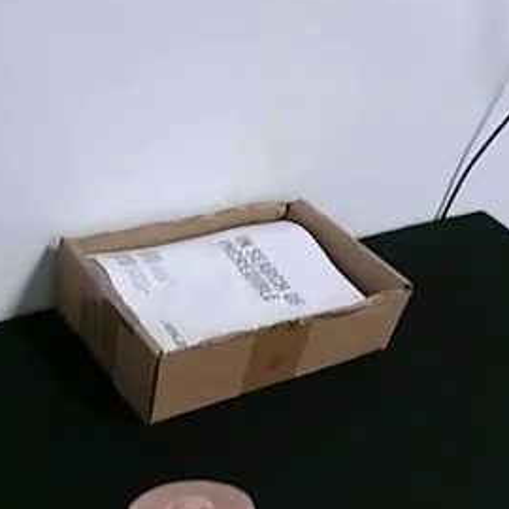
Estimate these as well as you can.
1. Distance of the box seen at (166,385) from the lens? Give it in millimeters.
The camera is 427 millimeters from the box seen at (166,385).
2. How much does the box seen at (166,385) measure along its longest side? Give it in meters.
around 0.19 meters
